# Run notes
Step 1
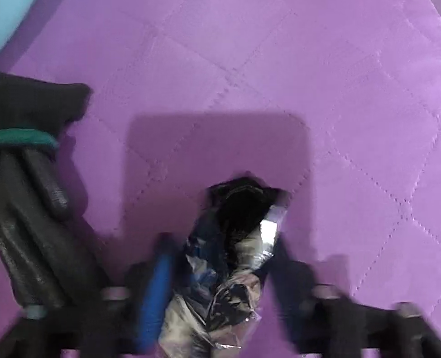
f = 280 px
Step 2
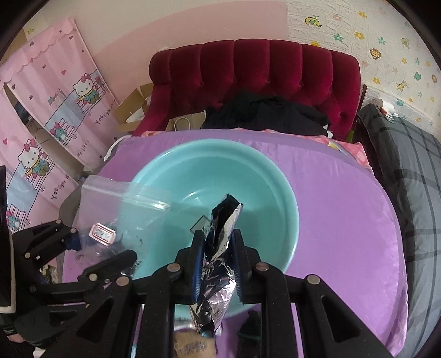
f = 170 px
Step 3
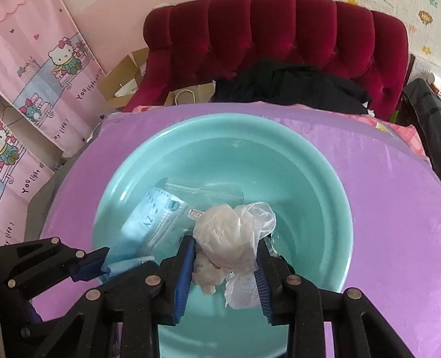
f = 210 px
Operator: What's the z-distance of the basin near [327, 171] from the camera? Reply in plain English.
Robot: The camera is separated from the basin near [327, 171] by 0.181 m.
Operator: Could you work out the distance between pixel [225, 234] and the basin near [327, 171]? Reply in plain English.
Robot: Going straight from pixel [225, 234] to the basin near [327, 171] covers 0.128 m.
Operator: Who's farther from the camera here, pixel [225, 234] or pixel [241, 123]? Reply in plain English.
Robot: Between pixel [225, 234] and pixel [241, 123], the more distant from the lens is pixel [241, 123].
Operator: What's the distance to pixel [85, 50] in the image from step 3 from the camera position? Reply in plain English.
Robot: Looking through the camera, pixel [85, 50] in the image from step 3 is about 0.937 m away.
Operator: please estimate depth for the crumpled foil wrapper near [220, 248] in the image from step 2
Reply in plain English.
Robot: The range from the camera to the crumpled foil wrapper near [220, 248] in the image from step 2 is 0.102 m.
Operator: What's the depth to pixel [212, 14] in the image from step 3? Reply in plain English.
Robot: Pixel [212, 14] in the image from step 3 is at a depth of 0.669 m.
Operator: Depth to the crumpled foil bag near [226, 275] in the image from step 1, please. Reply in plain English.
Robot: The depth of the crumpled foil bag near [226, 275] in the image from step 1 is 0.089 m.
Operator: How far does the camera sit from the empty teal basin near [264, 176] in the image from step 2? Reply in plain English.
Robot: Seen from the camera, the empty teal basin near [264, 176] in the image from step 2 lies at a depth of 0.247 m.
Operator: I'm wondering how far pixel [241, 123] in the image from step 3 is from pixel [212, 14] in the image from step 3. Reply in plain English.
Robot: The straight-line distance between pixel [212, 14] in the image from step 3 and pixel [241, 123] in the image from step 3 is 0.781 m.
